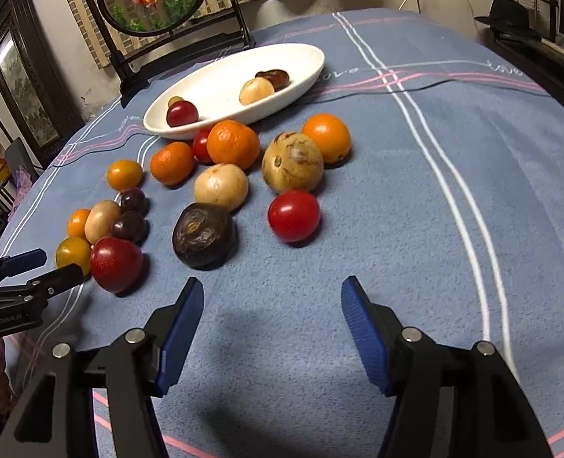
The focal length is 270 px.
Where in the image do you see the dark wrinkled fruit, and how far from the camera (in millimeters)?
(203,234), 161 millimeters

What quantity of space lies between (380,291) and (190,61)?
70.5cm

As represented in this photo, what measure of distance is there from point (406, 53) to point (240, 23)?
0.387m

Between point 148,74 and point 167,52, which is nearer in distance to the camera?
point 148,74

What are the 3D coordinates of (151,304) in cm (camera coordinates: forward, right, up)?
(16.1, -8.6, -5.2)

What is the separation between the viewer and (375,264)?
14.2 centimetres

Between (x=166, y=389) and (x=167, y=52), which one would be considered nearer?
(x=166, y=389)

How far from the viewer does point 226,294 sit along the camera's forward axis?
155mm

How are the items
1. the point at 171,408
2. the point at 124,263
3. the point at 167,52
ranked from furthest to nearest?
the point at 167,52
the point at 124,263
the point at 171,408

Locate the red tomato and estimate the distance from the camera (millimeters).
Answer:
(294, 215), 151 millimeters

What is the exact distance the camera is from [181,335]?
8.6 cm

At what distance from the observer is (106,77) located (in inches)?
45.19

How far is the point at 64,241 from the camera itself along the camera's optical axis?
188 mm

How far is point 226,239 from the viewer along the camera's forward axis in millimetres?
163

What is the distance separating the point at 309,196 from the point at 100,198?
26.9 cm

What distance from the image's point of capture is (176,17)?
45.1 cm

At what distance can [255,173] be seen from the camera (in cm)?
22.0

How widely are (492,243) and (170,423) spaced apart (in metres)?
0.195

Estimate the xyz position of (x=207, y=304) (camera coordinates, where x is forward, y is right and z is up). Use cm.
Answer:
(15.3, -4.4, -4.5)
